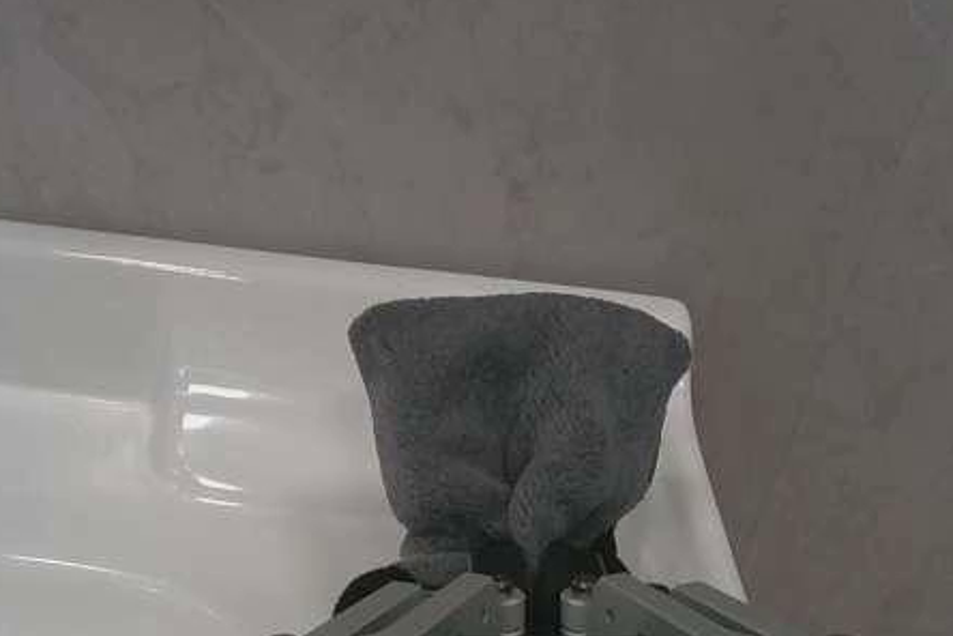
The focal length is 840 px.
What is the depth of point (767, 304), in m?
0.37
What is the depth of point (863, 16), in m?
0.30
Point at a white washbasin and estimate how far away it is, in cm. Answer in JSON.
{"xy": [97, 460], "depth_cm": 33.7}
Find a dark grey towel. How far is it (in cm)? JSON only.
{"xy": [516, 402], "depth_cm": 22.8}
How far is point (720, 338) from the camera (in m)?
0.38
